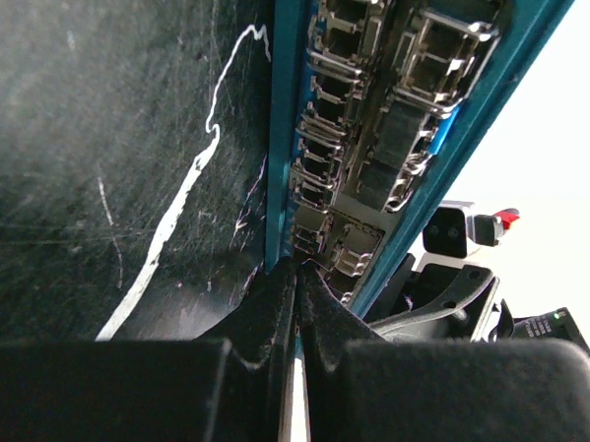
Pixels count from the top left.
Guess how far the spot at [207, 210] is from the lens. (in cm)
The camera is separated from the spot at [207, 210] by 8.8cm.
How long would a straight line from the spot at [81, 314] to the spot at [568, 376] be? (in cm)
In the real scene, the spot at [81, 314] and the spot at [568, 376] are separated by 5.9cm, point to point.
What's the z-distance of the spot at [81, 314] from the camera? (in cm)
In this image, the depth of the spot at [81, 314] is roughly 6.1cm.
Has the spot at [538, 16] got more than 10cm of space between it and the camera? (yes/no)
No
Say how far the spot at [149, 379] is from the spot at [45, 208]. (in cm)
The Euclidean distance from the spot at [149, 379] to the spot at [45, 208] measures 2.5cm.
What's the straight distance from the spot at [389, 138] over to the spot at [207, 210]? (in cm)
The actual distance between the spot at [389, 138] and the spot at [207, 210] is close to 3.9cm.
